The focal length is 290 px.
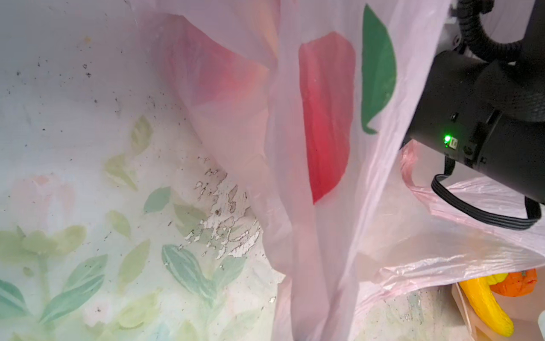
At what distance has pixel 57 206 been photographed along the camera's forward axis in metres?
0.241

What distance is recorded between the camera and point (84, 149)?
0.251 meters

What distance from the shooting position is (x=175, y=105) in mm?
277

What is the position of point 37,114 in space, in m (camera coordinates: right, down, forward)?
(-0.176, -0.039, 0.243)

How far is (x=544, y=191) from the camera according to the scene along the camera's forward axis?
0.387ft

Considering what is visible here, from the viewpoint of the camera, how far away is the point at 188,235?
0.892 feet

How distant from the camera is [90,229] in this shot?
0.811 feet

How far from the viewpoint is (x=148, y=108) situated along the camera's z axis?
26.9 cm

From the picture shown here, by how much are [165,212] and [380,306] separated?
27.4 cm

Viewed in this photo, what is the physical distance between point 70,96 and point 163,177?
8.9cm

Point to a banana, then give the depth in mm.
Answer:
(485,307), 342 mm

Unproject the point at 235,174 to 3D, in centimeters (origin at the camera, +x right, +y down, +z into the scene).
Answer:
(-3.4, 0.5, 28.6)

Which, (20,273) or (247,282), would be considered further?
(247,282)

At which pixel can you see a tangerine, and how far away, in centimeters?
(518, 283), 36.5 centimeters

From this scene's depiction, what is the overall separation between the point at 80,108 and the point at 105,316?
0.520ft

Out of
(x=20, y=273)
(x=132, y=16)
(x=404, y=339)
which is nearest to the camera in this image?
(x=20, y=273)

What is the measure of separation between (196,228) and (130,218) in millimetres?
54

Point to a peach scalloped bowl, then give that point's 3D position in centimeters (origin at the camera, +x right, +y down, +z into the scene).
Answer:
(520,339), at (36.2, 22.9, 36.9)

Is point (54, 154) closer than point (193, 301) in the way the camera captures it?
Yes

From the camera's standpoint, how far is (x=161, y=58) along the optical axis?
27.6 centimetres
